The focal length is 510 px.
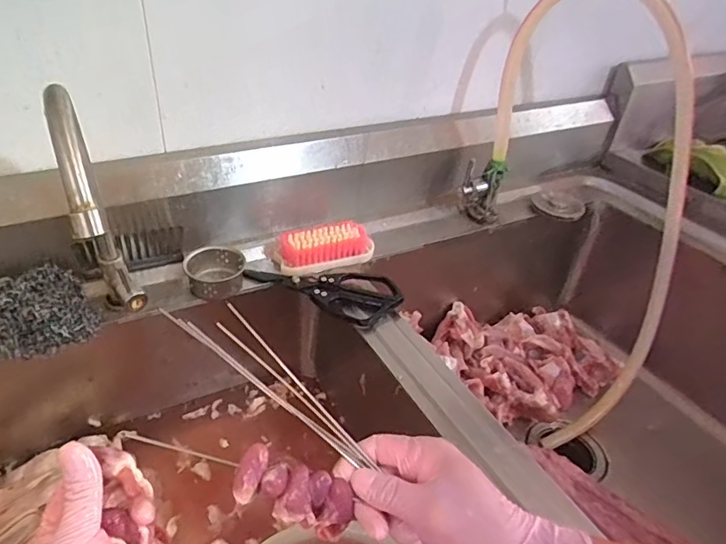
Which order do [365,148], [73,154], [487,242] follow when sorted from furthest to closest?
[487,242], [365,148], [73,154]

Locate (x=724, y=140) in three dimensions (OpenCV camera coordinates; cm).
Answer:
(86.7, -31.8, 130.9)

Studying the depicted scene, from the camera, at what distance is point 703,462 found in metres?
0.856

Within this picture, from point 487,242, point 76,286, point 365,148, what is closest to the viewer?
point 76,286

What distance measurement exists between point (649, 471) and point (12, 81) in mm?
1058

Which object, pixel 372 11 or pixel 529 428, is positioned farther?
pixel 529 428

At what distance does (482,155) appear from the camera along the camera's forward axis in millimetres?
808

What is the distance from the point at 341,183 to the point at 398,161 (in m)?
0.096

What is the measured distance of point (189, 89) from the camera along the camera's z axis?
23.96 inches

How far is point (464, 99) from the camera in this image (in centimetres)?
81.8

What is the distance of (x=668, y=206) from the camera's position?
877mm

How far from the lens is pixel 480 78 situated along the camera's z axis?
2.574 feet

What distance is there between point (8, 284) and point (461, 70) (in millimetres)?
679

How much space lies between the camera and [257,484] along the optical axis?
0.348 meters

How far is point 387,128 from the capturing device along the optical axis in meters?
0.734

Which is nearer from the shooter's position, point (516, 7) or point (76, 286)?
point (76, 286)

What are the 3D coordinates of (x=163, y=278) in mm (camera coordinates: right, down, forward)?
(-258, 9, 638)

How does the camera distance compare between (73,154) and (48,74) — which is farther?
(48,74)

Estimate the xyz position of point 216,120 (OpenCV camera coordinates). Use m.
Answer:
(-0.191, -0.198, 0.650)

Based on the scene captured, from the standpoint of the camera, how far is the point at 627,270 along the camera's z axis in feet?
3.100

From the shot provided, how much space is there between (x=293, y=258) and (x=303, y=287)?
0.143 feet

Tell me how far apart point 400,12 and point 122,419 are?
0.681 m

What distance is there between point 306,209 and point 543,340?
1.612 feet
